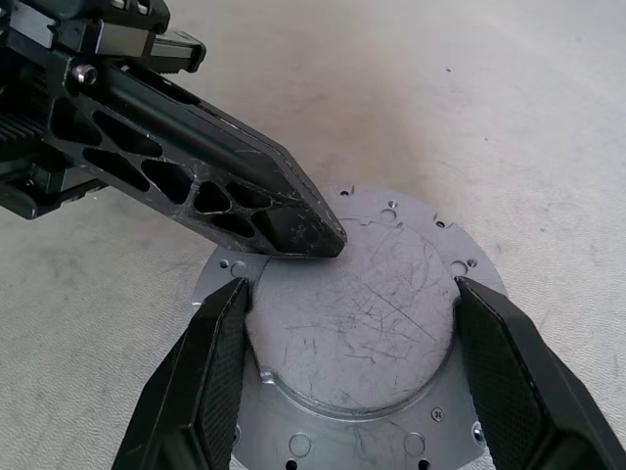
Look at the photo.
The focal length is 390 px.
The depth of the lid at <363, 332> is 0.093 m.
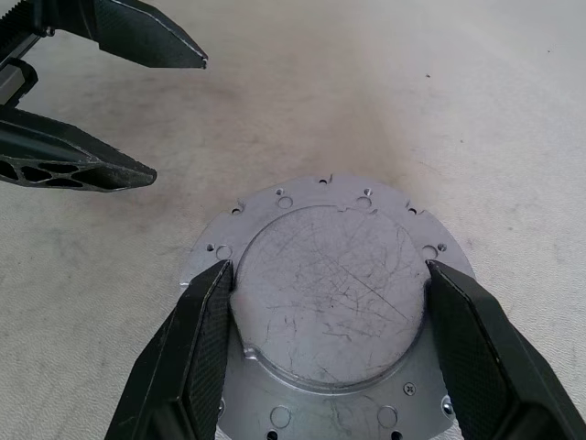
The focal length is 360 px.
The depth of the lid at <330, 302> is 0.094 m.
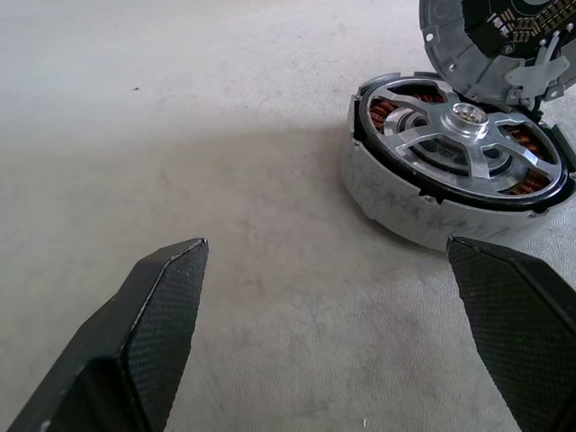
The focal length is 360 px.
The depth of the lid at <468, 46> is 0.123 m.
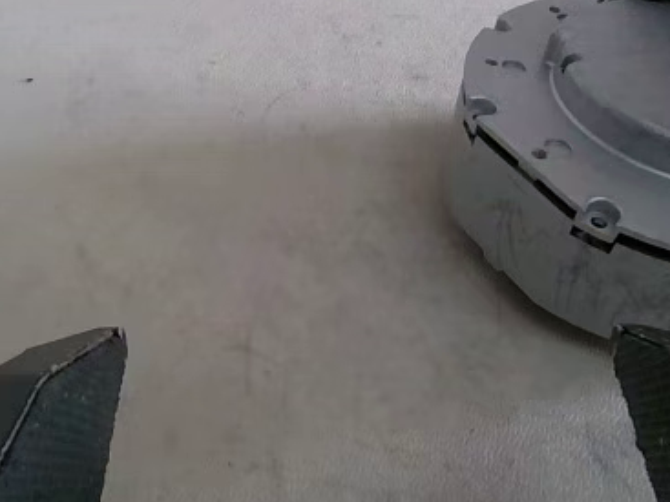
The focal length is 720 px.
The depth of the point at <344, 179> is 0.183 m.
